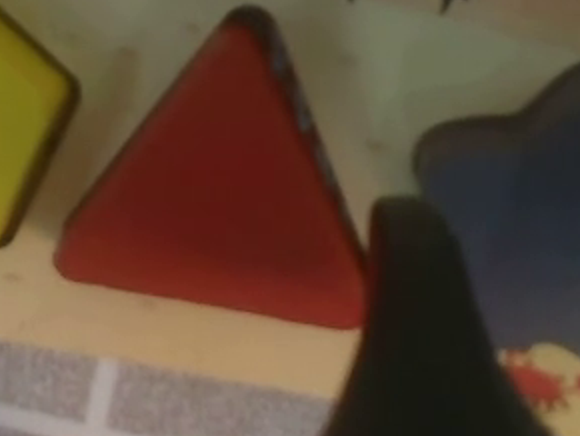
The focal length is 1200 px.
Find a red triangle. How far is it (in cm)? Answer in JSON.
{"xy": [217, 211], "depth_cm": 14.0}
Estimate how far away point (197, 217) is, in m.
0.141
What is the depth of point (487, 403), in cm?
7.7
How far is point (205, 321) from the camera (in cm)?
15.0
